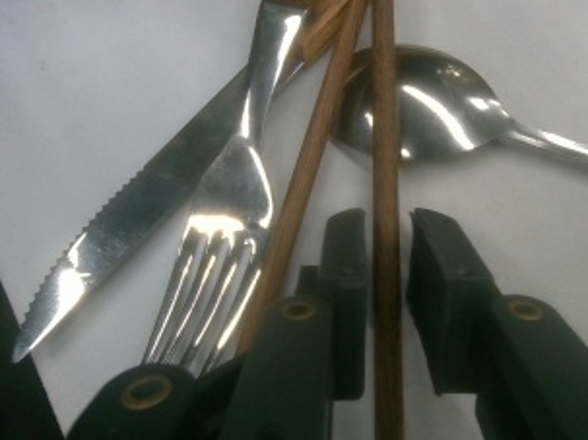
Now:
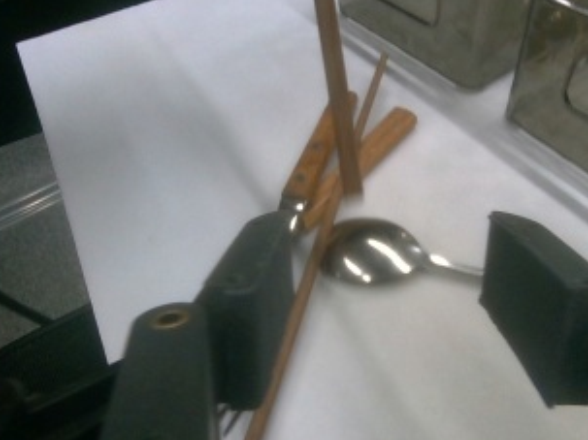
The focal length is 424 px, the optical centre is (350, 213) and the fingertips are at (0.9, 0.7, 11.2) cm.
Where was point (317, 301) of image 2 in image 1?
[325, 184]
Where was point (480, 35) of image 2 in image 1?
out of view
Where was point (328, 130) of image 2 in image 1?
out of view
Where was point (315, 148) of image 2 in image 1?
out of view
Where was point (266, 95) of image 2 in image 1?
out of view
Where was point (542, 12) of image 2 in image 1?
out of view
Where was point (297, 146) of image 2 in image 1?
out of view
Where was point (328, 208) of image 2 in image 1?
[346, 22]
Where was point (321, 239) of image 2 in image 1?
[332, 80]
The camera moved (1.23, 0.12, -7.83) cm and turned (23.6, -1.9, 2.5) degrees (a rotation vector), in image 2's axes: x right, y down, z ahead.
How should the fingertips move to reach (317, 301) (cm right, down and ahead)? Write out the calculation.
In image 1: (325, 184)
Lens distortion: small
With the camera's turn undone = (325, 184) rotated by (-23.6, 1.9, -2.5) degrees = (341, 365)
Disparity in y = 365 - 301 = 64 px
Pixels from centre = 365 - 213 = 152 px
Depth = (focal length * move down - pixels from centre * move ahead) / disparity = (424 * 0.12 - 152 * (-7.83)) / 64 = (50.88 - (-1190.16)) / 64 = 1241.04 / 64 = 19.4 cm
Right of the camera = (x - centre x) * depth / focal length = (317 - 350) * 19.4 / 424 = -1.5 cm
Down from the camera = (y - centre y) * depth / focal length = (301 - 213) * 19.4 / 424 = 4.0 cm
Offset = (right, down, depth) - fingertips = (-1.5, 4.0, 19.4) - (0.9, 0.7, 11.2) = (-2.4, 3.3, 8.2) cm
If I closed now, would that point be between the fingertips? no
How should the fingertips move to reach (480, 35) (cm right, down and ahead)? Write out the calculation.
In image 1: out of view, so can't triangulate
Estimated depth ≈ 23.7 cm
Right of the camera = (x - centre x) * depth / focal length = (480 - 350) * 23.7 / 424 = 7.3 cm
Down from the camera = (y - centre y) * depth / focal length = (35 - 213) * 23.7 / 424 = -9.9 cm
Offset = (right, down, depth) - fingertips = (7.3, -9.9, 23.7) - (0.9, 0.7, 11.2) = (6.4, -10.6, 12.5) cm
If I closed now, would that point be between the fingertips? no
